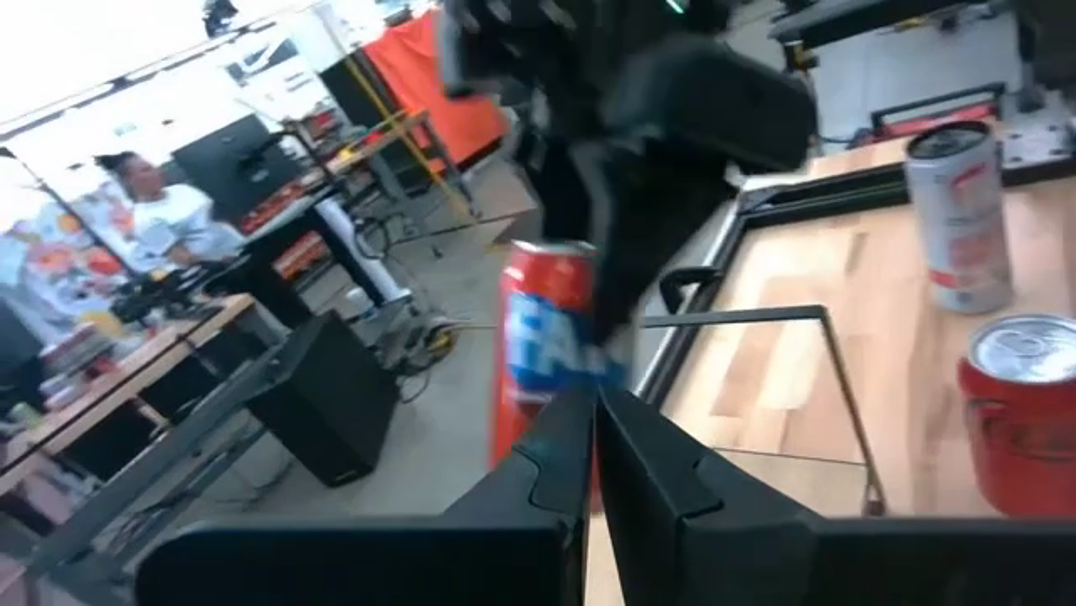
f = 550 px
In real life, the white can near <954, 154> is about 160 millimeters long.
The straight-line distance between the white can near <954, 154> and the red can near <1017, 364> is 199 millimeters.
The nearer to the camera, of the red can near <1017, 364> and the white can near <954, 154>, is the red can.
